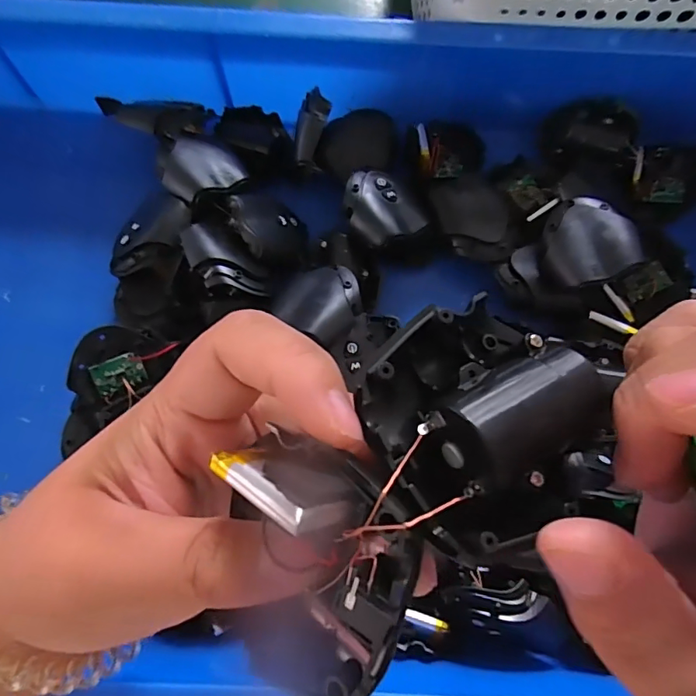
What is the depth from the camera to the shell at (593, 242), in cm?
30.7
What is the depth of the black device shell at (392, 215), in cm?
32.0
